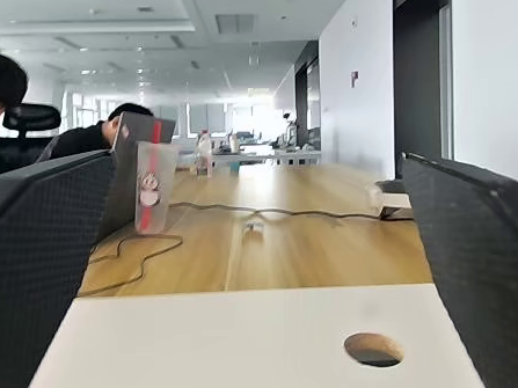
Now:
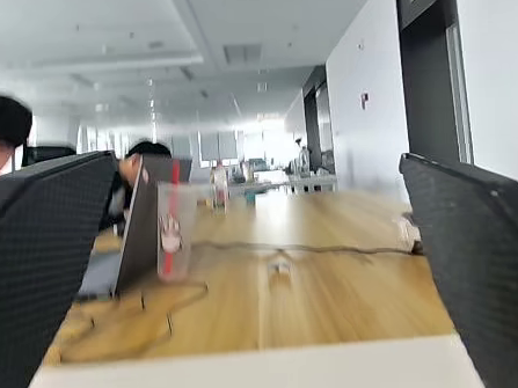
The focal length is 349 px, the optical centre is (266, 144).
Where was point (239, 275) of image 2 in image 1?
[214, 232]
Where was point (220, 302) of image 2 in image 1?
[194, 254]
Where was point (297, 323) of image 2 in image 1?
[264, 272]
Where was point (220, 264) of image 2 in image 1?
[198, 223]
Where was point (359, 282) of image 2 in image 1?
[328, 241]
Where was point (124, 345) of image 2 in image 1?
[97, 286]
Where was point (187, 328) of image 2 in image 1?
[159, 274]
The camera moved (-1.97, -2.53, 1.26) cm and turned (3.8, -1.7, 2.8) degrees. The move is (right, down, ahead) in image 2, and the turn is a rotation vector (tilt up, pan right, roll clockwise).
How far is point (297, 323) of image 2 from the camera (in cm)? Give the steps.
Match in image 1: (264, 272)
Lens distortion: small
Without the rotation = (264, 272) rotated by (-3.8, 1.7, -2.8) degrees = (281, 299)
Parallax in y = 299 - 323 = -24 px
Pixels from centre = 299 - 144 = 155 px
Depth = (focal length · move down - pixels from centre · move ahead) / parallax = (349 · (-2.53) - 155 · 1.26) / (-24) = (-882.97 - 195.3) / (-24) = -1078.27 / (-24) = 44.9 cm
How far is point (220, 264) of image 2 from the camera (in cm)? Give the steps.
Match in image 1: (198, 223)
Lens distortion: small
Without the rotation = (198, 223) rotated by (-3.8, 1.7, -2.8) degrees = (212, 250)
Parallax in y = 250 - 264 = -14 px
Pixels from centre = 250 - 144 = 106 px
Depth = (focal length · move down - pixels from centre · move ahead) / parallax = (349 · (-2.53) - 106 · 1.26) / (-14) = (-882.97 - 133.56) / (-14) = -1016.53 / (-14) = 72.6 cm
